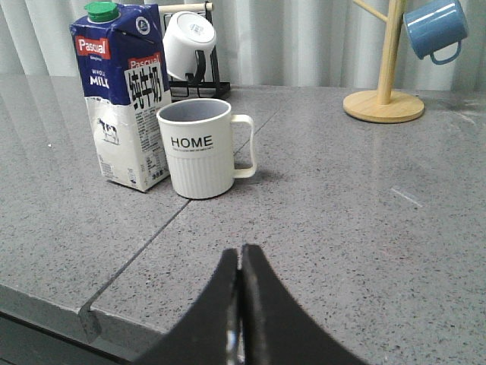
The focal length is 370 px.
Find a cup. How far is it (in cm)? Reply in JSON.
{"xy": [196, 131], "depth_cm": 38.7}
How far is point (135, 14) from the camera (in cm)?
38.0
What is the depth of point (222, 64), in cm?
84.1
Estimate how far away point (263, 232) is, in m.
0.374
